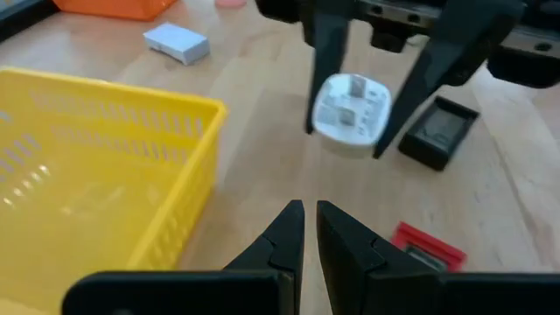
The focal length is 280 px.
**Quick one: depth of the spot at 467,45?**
about 12.7 centimetres

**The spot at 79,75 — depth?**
about 26.8 centimetres

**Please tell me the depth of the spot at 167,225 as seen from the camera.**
about 11.7 centimetres

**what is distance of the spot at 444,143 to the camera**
about 19.2 centimetres

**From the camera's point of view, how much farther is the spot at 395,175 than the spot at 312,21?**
about 4.4 centimetres

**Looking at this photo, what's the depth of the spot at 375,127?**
about 12.0 centimetres

